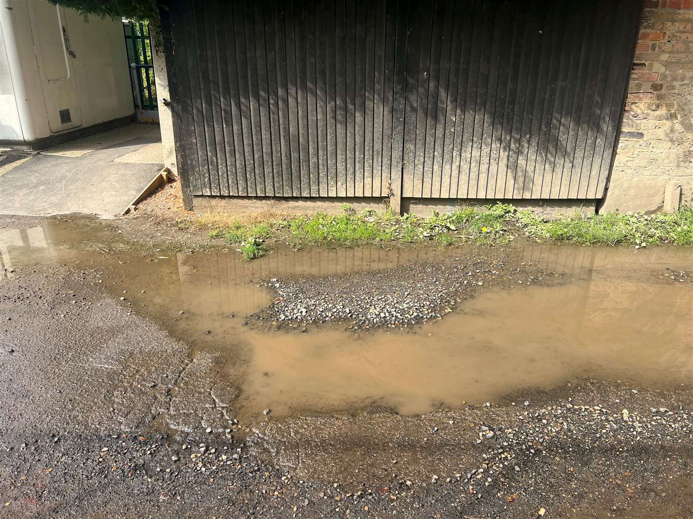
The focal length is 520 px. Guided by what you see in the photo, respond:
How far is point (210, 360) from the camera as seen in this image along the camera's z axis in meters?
4.04

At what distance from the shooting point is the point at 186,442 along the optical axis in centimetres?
321

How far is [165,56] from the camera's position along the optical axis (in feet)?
20.8

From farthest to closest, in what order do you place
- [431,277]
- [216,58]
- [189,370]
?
[216,58] > [431,277] > [189,370]

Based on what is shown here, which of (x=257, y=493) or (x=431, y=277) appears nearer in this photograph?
(x=257, y=493)

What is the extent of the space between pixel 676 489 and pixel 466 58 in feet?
16.3

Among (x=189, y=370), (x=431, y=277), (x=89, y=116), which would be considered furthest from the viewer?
(x=89, y=116)

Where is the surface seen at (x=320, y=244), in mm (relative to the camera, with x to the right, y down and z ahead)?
(-315, -176, 6289)

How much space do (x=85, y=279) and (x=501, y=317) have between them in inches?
163

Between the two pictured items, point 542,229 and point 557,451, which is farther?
point 542,229

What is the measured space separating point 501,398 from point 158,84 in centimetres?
607

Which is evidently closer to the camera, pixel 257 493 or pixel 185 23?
pixel 257 493

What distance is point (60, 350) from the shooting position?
4168 millimetres

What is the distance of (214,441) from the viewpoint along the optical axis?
323 cm

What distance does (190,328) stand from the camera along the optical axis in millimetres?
4504

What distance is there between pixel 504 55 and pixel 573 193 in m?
1.97

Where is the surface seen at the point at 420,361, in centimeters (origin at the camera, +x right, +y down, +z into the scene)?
(57, 78, 402)

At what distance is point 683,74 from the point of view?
20.0 feet

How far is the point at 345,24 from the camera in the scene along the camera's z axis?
6137 mm

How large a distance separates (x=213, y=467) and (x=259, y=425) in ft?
1.40

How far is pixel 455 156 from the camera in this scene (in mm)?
6641

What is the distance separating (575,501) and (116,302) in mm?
4095

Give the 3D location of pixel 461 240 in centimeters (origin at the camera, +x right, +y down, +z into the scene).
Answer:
(141, -24, 640)
